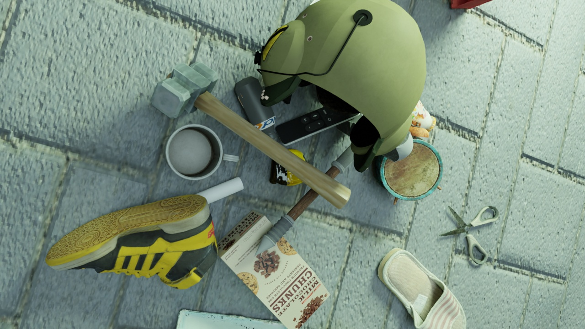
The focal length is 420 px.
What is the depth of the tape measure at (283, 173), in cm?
73.3
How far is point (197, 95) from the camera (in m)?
0.61
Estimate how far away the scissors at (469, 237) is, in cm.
90.5
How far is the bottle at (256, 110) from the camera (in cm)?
70.3
